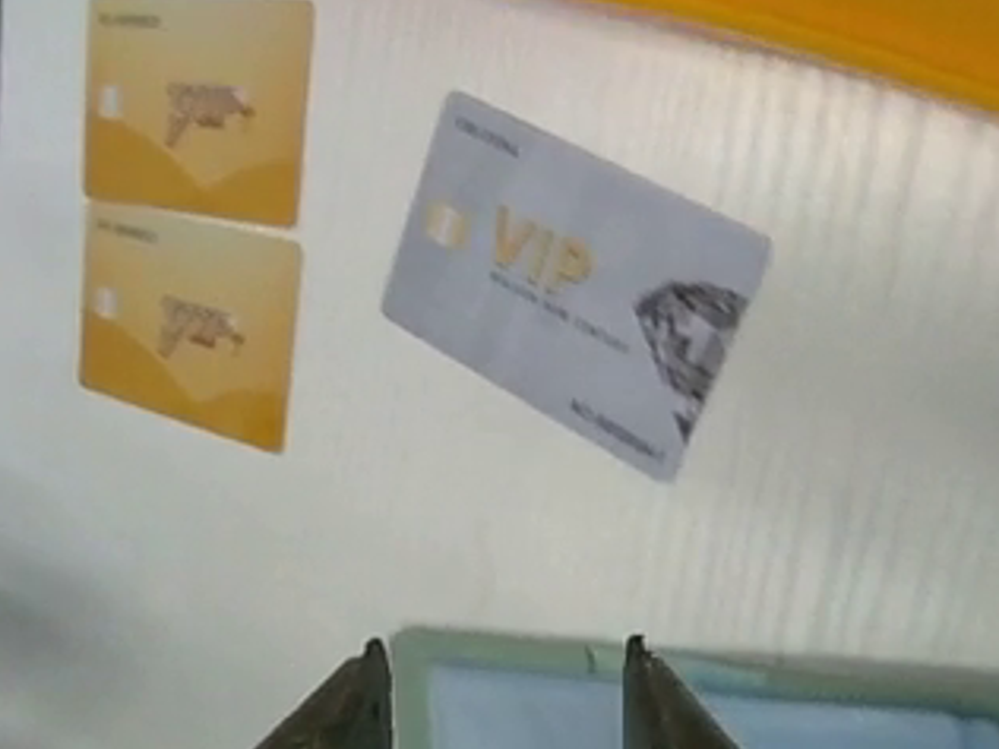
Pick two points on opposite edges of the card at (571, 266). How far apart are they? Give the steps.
Real span: about 5.2 cm
Edge pixels: (514, 389), (618, 169)
Span in the image = sqrt((618 - 514)^2 + (389 - 169)^2) = 243 px
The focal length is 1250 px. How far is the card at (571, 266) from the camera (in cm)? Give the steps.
Distance = focal length * real span / span in the image = 1250 * 5.2 / 243 = 26.7 cm
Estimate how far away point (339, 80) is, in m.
0.289
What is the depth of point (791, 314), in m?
0.234
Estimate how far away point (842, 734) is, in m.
0.238
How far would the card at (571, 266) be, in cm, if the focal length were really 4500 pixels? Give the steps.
Distance = focal length * real span / span in the image = 4500 * 5.2 / 243 = 96.3 cm
